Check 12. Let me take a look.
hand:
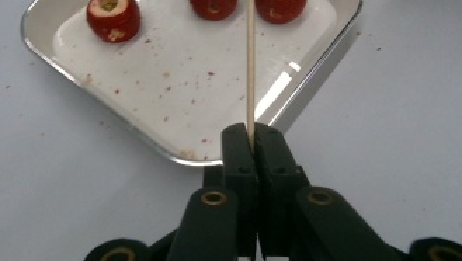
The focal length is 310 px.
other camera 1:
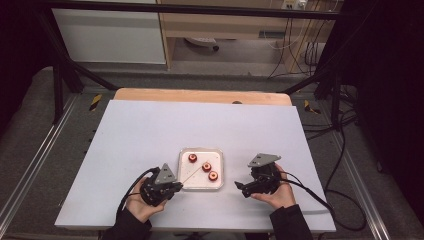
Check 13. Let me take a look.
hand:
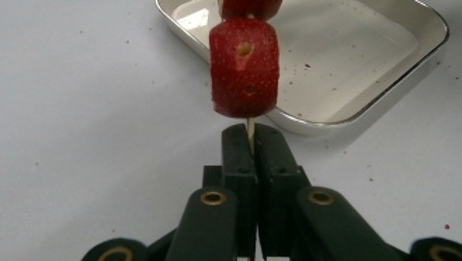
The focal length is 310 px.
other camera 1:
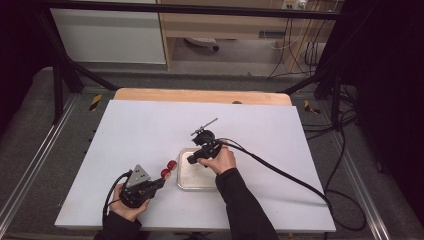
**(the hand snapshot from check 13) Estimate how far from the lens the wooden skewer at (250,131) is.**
9.0 cm

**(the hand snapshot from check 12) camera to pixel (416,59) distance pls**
17.7 cm

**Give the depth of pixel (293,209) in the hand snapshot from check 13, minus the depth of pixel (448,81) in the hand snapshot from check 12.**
-10.3 cm

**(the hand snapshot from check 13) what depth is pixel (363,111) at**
15.0 cm

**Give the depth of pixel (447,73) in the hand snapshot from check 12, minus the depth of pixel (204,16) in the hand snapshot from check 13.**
-3.7 cm

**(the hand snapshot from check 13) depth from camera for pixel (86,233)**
12.3 cm

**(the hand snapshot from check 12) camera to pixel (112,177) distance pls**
14.3 cm

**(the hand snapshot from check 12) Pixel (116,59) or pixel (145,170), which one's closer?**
Pixel (145,170)

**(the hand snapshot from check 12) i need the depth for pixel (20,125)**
15.4 cm

